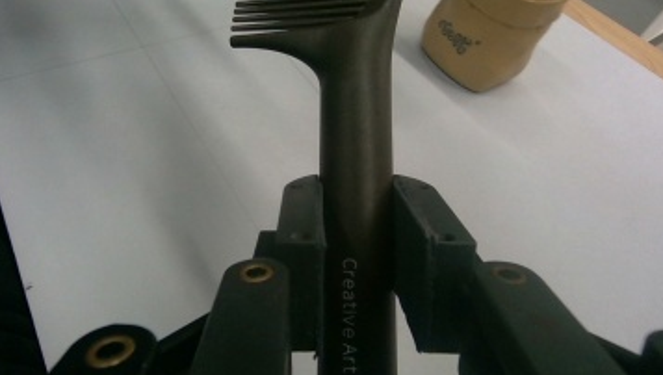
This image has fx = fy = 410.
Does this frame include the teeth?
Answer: yes
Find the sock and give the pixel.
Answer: I can't see the sock here.
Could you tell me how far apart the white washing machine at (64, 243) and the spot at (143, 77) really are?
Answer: There isn't a white washing machine in this view.
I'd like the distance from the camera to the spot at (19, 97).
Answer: roughly 24.5 cm
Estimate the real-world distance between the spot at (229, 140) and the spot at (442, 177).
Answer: roughly 13.8 cm
